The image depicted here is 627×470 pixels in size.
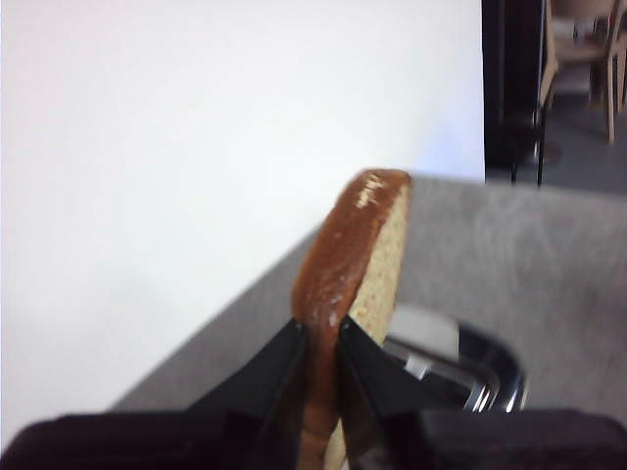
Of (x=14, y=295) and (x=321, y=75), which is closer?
(x=14, y=295)

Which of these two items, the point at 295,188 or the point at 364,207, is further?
the point at 295,188

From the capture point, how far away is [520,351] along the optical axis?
1.852 feet

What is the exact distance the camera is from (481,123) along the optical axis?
156.2 centimetres

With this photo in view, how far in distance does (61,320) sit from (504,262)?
63.6 centimetres

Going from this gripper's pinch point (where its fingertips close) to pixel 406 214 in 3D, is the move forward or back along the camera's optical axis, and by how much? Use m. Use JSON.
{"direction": "forward", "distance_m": 0.033}

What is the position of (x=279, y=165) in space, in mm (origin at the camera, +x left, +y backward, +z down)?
(74, -802, -125)

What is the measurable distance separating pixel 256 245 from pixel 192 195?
0.567 ft

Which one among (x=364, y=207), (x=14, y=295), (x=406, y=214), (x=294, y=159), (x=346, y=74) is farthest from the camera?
(x=346, y=74)

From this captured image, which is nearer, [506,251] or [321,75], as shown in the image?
[506,251]

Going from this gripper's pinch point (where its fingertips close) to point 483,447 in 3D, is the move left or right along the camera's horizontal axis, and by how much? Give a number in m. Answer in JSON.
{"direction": "right", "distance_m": 0.019}

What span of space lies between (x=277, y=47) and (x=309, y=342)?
71.2cm

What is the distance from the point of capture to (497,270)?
0.70m

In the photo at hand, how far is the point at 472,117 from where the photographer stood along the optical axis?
148.0 centimetres

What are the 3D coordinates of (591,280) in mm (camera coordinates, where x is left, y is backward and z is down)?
(-387, -640, 65)

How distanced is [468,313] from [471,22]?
1020 mm

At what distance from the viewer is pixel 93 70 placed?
520 millimetres

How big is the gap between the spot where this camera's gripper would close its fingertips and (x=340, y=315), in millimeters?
21

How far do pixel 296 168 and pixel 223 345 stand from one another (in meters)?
0.35

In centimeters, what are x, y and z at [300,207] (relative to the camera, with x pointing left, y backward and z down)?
(4.1, -87.6, -5.6)

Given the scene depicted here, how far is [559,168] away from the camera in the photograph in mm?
2563

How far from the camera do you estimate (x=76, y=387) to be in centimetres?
59.0

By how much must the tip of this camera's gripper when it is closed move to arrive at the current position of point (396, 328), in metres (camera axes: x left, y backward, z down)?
(-0.067, -0.260, 0.056)

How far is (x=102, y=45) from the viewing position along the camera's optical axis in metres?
0.52

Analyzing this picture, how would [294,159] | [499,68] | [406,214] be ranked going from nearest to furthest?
[406,214] < [294,159] < [499,68]

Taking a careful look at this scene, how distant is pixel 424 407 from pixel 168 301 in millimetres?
651

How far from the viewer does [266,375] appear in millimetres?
91
